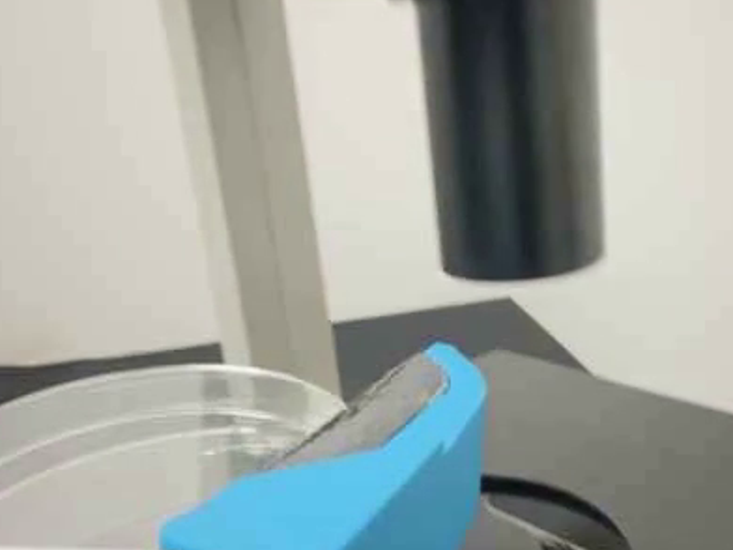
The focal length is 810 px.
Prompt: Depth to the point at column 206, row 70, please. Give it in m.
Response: About 0.30 m.

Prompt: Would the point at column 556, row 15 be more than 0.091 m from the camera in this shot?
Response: Yep.

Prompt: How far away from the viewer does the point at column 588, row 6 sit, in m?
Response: About 0.19 m.

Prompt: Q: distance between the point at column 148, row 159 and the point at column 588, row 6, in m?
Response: About 0.80 m.

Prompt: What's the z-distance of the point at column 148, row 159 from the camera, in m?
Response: About 0.93 m.

